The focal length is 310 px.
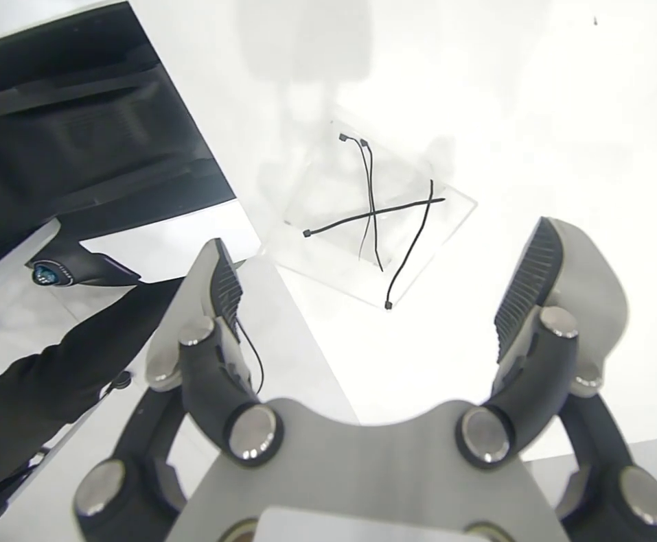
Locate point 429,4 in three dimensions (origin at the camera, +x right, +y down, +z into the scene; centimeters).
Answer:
(5.2, -13.8, 13.1)

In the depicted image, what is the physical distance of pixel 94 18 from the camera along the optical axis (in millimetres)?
418

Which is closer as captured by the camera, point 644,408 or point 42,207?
point 644,408

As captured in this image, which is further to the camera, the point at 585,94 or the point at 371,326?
the point at 371,326

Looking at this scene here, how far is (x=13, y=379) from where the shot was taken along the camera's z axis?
687mm

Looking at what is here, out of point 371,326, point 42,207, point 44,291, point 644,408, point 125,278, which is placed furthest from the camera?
point 44,291

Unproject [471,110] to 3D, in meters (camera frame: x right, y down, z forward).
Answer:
(0.086, -0.096, 0.158)

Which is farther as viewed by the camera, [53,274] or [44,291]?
[44,291]

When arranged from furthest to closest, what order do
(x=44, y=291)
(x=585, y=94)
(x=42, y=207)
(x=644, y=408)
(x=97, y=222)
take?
(x=44, y=291), (x=97, y=222), (x=42, y=207), (x=644, y=408), (x=585, y=94)

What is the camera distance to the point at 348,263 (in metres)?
0.234

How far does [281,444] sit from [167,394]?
0.041m

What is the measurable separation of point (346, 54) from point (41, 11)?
524mm

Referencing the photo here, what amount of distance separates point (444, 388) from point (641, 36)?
0.308m

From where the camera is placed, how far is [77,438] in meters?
1.709

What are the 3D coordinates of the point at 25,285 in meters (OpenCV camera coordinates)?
(-0.988, 0.023, 1.213)

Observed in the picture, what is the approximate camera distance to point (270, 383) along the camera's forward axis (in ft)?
4.777

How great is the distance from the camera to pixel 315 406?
1509 mm

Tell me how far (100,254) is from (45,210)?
5.96 inches

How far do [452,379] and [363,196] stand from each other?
0.682ft

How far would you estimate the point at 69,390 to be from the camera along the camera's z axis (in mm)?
694

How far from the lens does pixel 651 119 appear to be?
14.6 cm

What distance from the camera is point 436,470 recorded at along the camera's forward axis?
0.058 m

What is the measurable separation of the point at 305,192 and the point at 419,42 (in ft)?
0.372
